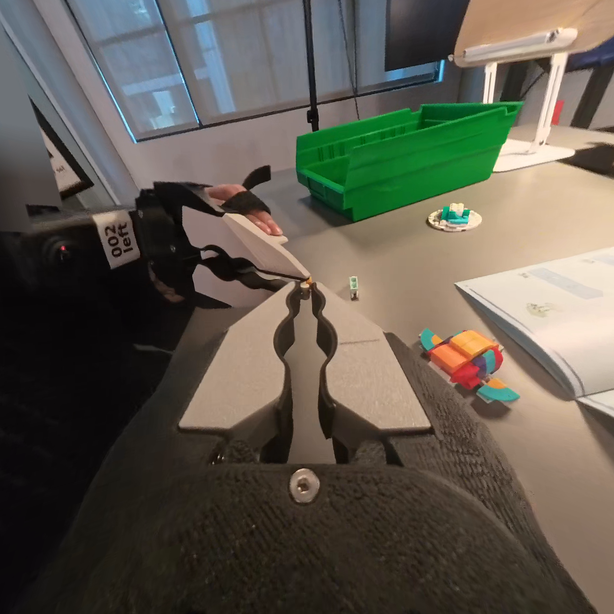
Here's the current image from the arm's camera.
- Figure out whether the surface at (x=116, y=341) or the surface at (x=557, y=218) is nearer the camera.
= surface at (x=116, y=341)
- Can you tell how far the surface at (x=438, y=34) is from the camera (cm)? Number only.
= 111.3
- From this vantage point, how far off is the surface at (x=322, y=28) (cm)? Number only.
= 213.3
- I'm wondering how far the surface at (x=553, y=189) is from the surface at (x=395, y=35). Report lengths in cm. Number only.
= 125.9
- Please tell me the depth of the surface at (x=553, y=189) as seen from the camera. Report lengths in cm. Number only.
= 37.6
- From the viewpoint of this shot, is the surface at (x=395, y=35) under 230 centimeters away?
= yes
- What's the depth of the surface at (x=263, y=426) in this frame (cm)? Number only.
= 6.9
